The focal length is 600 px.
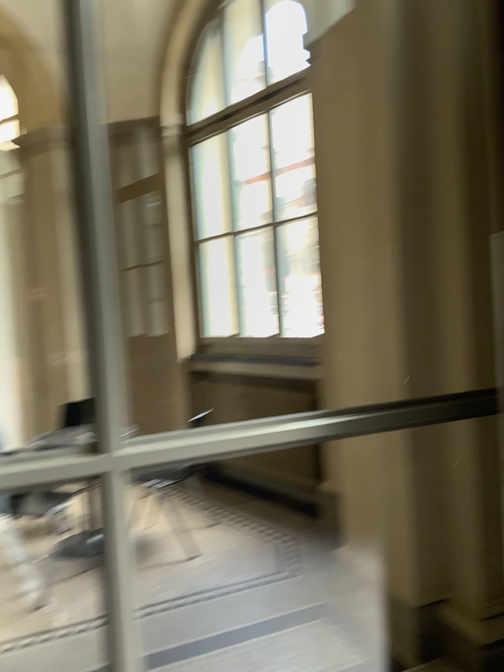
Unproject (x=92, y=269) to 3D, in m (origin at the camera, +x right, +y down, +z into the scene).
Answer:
(-0.37, -0.15, 1.37)

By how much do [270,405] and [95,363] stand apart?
3.35 metres

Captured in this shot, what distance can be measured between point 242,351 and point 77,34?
3.74 meters

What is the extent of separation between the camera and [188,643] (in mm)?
2656

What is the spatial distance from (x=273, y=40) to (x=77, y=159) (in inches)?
132

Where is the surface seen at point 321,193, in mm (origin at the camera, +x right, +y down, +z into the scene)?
(339, -696, 2931)

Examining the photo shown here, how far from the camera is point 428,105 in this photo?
2438mm

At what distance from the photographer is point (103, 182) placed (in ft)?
4.42

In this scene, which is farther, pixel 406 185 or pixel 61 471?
pixel 406 185

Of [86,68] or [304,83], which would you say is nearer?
[86,68]

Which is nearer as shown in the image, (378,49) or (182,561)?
(378,49)

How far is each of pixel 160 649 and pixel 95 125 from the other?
2.25 metres

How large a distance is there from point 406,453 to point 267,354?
223 centimetres

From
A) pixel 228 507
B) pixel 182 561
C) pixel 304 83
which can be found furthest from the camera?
pixel 228 507

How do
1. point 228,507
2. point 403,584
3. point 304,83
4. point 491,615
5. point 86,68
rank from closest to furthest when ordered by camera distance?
point 86,68 → point 491,615 → point 403,584 → point 304,83 → point 228,507

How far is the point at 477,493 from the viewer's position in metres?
2.39

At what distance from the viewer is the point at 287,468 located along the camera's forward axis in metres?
4.53

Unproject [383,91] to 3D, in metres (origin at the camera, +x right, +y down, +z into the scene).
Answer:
(0.54, -1.00, 2.45)

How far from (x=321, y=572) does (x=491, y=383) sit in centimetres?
153

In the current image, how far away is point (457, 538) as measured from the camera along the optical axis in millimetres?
2438

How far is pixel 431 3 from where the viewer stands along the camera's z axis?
7.76 ft

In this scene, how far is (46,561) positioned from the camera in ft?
11.9

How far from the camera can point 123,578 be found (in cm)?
139
